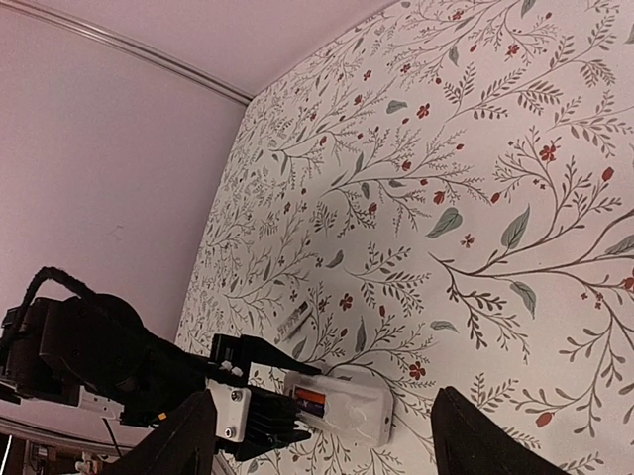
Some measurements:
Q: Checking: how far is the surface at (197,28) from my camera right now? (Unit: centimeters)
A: 61.7 centimeters
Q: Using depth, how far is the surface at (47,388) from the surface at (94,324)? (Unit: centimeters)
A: 9.6 centimeters
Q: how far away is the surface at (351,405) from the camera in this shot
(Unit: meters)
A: 0.241 meters
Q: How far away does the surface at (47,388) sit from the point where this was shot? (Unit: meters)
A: 0.182 meters
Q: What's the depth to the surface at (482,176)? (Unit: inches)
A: 9.2 inches
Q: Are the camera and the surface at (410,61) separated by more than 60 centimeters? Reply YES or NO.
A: NO
